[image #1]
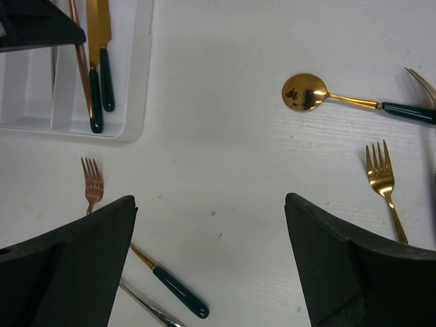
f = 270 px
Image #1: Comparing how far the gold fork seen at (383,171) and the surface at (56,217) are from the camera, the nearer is the gold fork seen at (383,171).
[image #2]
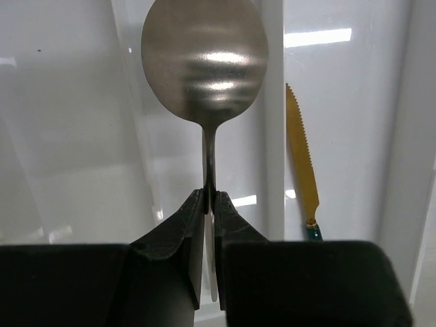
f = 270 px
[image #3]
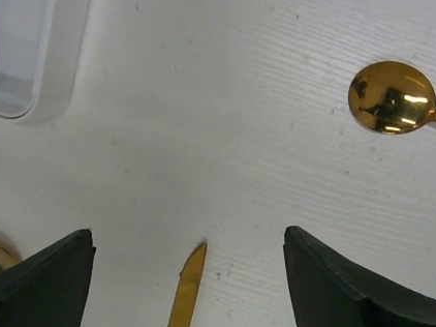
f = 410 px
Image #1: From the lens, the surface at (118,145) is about 34.8 centimetres away.
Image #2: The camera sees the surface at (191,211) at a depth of 10.8 centimetres.
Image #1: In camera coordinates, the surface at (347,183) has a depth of 29.0 centimetres.
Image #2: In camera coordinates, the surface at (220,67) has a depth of 10.8 centimetres.
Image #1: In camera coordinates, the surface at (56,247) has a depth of 7.9 centimetres.
